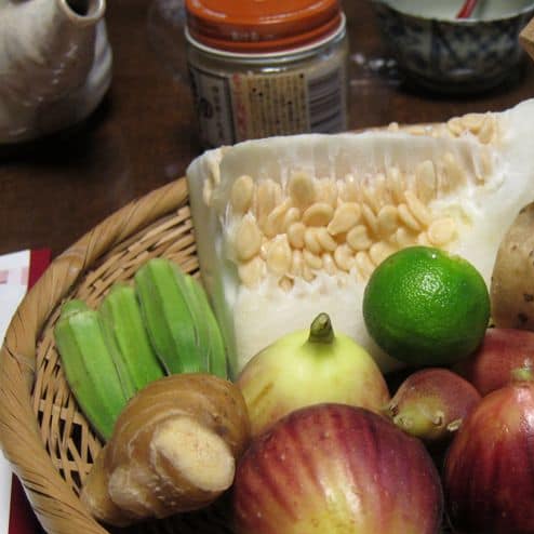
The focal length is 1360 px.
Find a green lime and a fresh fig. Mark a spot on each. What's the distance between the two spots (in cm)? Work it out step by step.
Green lime: at (426, 306), depth ≈ 43.2 cm
Fresh fig: at (338, 509), depth ≈ 37.0 cm
Offset across the image ≈ 6.1 cm
Depth offset = 43.2 - 37.0 = 6.2 cm
Total distance = sqrt(offset across the image^2 + depth offset^2) = sqrt(6.1^2 + 6.2^2) = 8.7 cm
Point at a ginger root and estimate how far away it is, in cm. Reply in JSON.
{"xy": [170, 451], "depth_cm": 38.0}
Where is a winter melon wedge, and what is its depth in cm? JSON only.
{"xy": [362, 213], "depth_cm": 48.0}
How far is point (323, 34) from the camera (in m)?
0.54
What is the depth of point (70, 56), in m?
0.56
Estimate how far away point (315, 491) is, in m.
0.37
